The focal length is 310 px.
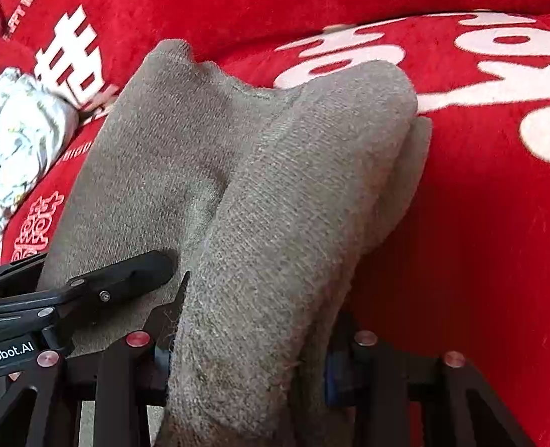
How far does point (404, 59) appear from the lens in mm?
236

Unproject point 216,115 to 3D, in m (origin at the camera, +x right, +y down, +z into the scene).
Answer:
(-0.039, -0.073, 0.195)

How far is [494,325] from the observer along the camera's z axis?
113 mm

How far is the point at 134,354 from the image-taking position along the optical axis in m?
0.073

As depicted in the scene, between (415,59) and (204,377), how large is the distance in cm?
28.4

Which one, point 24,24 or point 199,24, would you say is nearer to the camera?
point 199,24

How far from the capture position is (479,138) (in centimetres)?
16.1

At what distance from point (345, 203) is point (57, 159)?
75.5 cm

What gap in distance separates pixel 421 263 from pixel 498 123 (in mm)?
115

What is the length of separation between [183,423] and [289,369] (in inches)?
1.24

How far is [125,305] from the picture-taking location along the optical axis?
132 mm

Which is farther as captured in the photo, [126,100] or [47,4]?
[47,4]

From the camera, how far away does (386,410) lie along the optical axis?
5.8cm

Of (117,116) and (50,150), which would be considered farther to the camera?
(50,150)

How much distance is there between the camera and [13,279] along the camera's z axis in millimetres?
134

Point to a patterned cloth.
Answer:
(12, 142)

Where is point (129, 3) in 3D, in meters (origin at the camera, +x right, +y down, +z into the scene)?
(-0.221, -0.342, 0.349)

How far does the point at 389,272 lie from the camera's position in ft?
0.493
